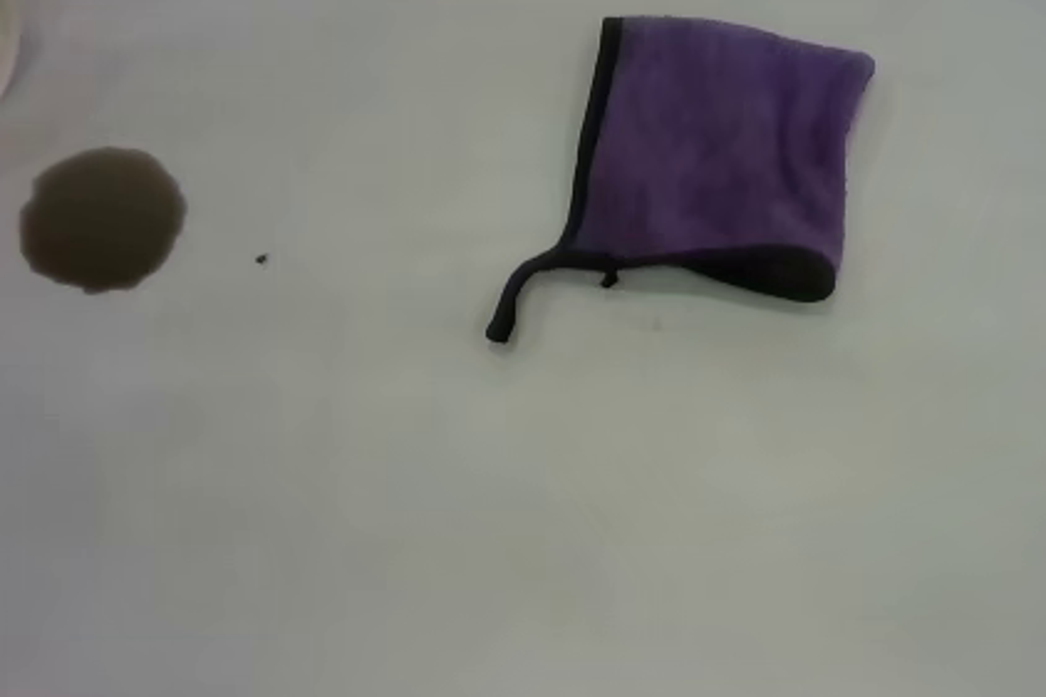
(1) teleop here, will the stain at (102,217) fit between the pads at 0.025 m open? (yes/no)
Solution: No.
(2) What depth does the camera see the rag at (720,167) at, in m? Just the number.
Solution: 0.577
